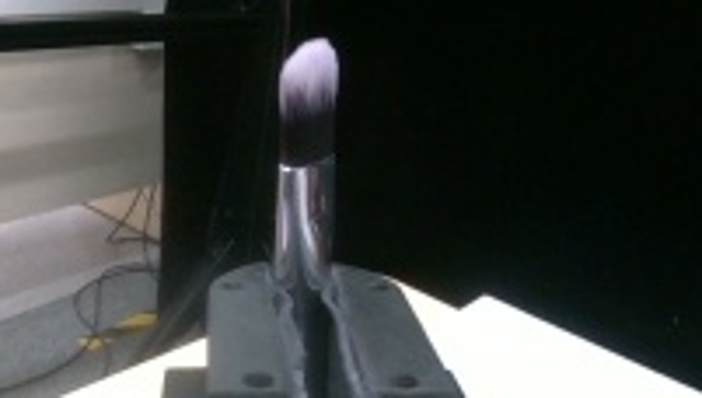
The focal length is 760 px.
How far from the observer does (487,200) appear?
4.172 feet

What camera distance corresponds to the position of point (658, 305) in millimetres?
1152

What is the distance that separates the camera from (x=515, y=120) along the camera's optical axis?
1.22 m

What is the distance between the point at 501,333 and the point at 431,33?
826 mm

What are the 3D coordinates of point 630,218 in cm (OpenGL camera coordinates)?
(38.5, -3.1, -114.5)

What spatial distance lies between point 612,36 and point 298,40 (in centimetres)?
51.0

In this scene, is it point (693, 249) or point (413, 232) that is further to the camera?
point (413, 232)

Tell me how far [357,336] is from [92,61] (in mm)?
1611

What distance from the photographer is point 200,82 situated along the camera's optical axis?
1306 mm

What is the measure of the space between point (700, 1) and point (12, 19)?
87.5 centimetres

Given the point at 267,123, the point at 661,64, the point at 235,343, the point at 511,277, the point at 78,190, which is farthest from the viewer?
the point at 78,190

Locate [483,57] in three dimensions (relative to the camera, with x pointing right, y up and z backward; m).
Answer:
(0.194, 0.212, -1.237)

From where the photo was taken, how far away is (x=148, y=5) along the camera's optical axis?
1517 mm

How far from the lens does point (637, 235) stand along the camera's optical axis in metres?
1.15

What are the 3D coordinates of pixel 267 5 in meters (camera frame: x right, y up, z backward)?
(-0.149, 0.329, -1.331)

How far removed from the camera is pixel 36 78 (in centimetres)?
147.0

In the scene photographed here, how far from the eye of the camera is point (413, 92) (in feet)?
4.33

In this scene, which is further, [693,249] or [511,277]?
[511,277]

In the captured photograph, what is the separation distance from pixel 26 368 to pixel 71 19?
80.3 centimetres

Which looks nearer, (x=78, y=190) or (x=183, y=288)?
(x=183, y=288)

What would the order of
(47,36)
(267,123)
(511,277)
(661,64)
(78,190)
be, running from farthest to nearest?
(78,190) → (267,123) → (511,277) → (661,64) → (47,36)

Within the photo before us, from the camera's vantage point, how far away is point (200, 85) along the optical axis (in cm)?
130.9

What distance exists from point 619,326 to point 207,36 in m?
0.78
